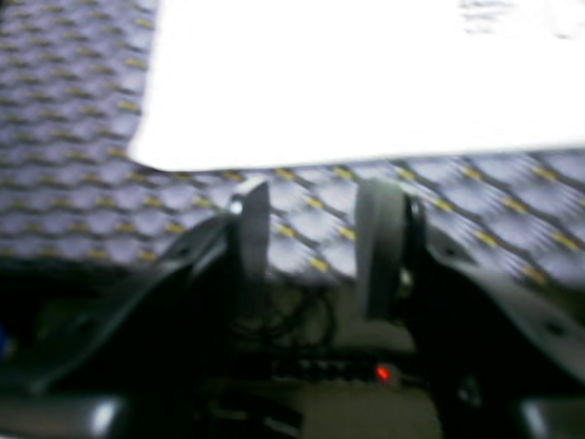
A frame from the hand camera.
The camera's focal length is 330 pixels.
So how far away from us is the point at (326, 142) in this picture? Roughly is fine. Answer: Seen from the camera, the point at (326, 142) lies at a depth of 9 inches.
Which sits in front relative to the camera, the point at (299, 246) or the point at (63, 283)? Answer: Of the point at (299, 246) and the point at (63, 283), the shallower in depth is the point at (299, 246).
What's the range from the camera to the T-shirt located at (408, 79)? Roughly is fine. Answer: The range from the camera to the T-shirt located at (408, 79) is 9 inches.
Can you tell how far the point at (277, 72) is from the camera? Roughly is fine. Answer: The range from the camera to the point at (277, 72) is 10 inches.
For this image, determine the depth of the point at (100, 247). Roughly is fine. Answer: From where the picture was taken, the point at (100, 247) is about 10 inches away.
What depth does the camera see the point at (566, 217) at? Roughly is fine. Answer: The image puts the point at (566, 217) at a depth of 7 inches.
